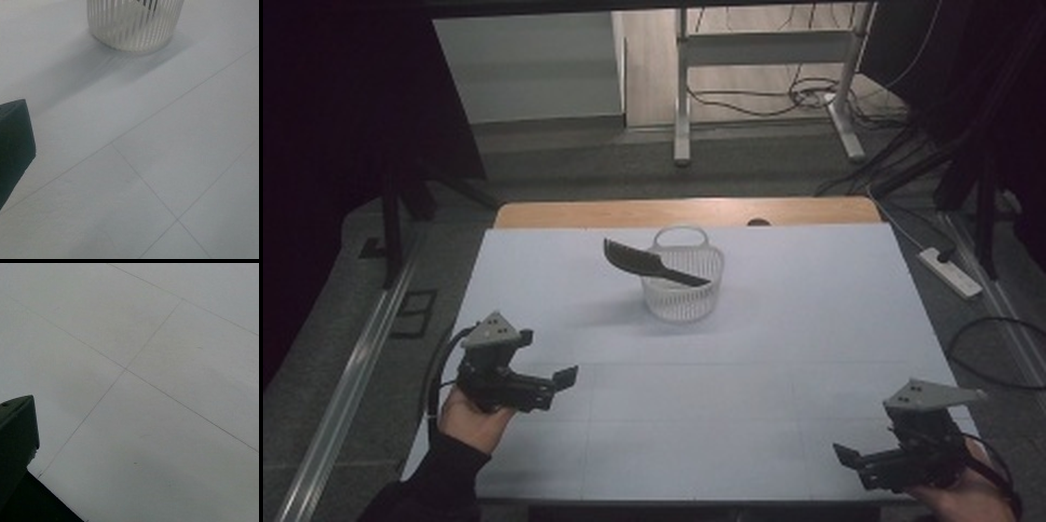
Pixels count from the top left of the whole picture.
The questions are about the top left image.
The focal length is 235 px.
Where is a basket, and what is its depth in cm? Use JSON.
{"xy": [135, 22], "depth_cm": 26.2}
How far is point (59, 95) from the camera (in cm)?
25.0
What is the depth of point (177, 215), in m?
0.200
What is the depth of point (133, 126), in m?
0.242
